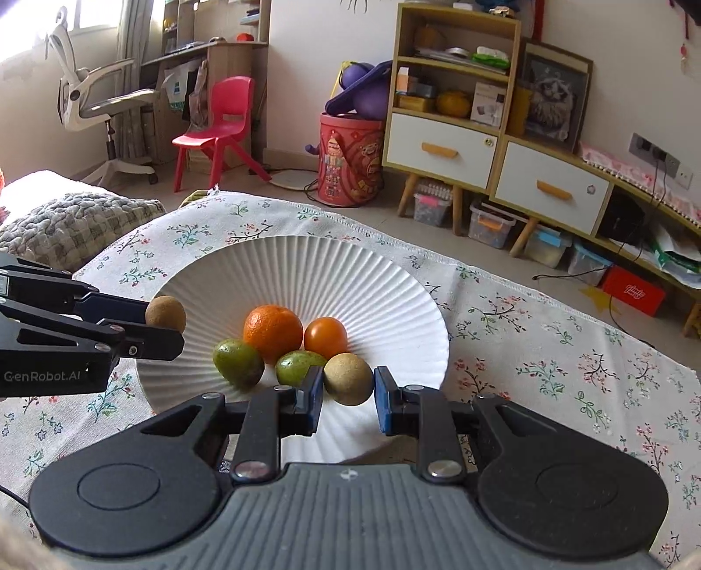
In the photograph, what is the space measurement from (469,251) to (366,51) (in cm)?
91.9

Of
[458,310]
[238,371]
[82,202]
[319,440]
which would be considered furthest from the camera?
[82,202]

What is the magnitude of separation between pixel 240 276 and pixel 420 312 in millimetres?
147

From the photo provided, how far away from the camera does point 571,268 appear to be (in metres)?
0.966

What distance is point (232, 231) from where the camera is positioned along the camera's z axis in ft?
1.163

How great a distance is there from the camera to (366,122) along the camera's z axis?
1.035 meters

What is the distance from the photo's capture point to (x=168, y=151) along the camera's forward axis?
5.297 feet

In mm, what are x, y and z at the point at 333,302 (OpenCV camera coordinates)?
(-11, 3, 262)

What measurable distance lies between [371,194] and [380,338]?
3.580 feet

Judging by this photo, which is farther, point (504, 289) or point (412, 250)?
point (412, 250)

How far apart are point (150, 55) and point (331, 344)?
7.643 feet

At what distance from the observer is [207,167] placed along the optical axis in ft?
4.627

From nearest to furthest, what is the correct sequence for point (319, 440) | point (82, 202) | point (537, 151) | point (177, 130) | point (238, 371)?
1. point (319, 440)
2. point (238, 371)
3. point (82, 202)
4. point (537, 151)
5. point (177, 130)

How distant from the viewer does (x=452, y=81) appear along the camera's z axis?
939 mm

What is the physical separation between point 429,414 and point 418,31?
1251 mm

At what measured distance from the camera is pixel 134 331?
131 mm

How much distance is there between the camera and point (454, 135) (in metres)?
0.894

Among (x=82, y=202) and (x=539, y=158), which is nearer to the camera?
(x=82, y=202)

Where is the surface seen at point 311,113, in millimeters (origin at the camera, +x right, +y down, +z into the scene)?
(-168, -863, 1350)

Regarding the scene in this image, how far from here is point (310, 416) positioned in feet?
0.304

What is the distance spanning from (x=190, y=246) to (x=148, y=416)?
0.209 meters

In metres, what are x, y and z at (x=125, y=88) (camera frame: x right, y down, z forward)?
(-1.319, -1.247, 1.294)

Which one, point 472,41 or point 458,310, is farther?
point 472,41
